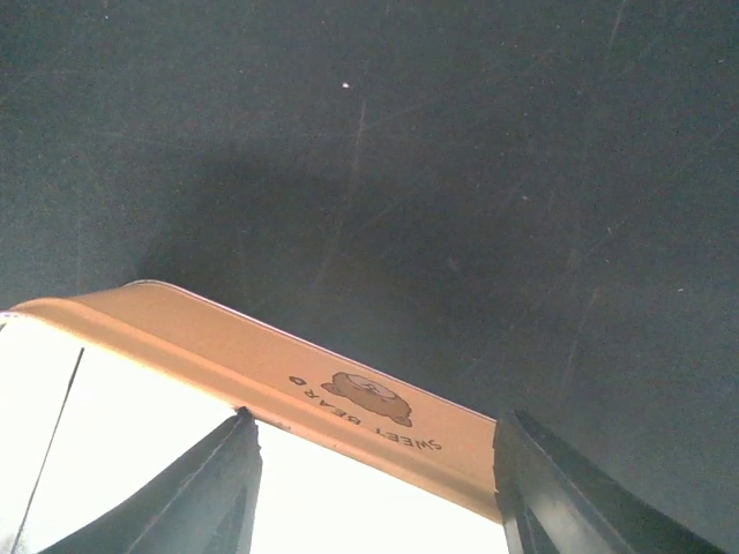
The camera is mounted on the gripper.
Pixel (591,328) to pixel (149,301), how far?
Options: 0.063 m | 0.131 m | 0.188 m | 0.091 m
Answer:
0.131 m
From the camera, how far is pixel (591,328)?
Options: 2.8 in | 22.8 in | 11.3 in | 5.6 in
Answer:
5.6 in
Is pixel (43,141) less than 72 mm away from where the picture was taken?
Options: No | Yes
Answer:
No
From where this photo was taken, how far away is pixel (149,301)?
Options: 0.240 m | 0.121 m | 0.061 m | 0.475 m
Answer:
0.121 m
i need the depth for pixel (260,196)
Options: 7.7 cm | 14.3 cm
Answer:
14.3 cm
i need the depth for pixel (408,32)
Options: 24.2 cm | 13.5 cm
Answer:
13.5 cm
